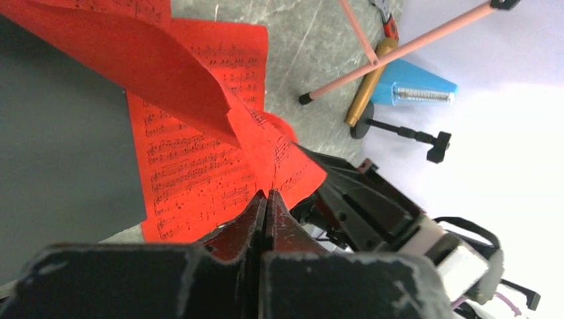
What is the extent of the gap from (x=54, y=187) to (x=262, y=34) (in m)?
0.307

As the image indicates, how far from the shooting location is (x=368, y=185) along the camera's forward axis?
0.284 m

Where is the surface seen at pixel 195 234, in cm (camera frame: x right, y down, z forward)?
(-12.9, 11.0, 42.9)

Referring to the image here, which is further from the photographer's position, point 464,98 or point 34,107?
point 464,98

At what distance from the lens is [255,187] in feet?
1.679

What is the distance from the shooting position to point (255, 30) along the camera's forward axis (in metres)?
0.392

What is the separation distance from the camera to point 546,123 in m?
0.656

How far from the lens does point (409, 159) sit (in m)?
0.846

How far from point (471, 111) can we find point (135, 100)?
2.581 feet

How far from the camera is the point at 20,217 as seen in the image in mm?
221

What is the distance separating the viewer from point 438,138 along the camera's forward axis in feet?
2.186

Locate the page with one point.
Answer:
[193,80]

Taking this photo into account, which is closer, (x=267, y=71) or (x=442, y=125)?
(x=267, y=71)

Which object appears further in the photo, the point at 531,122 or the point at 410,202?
the point at 531,122

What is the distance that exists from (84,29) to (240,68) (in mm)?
233

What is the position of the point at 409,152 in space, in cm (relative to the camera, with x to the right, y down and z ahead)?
(37.8, -2.6, 84.4)

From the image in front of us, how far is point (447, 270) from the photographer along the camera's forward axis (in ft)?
0.668

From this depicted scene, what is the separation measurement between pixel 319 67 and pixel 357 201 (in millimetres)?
359
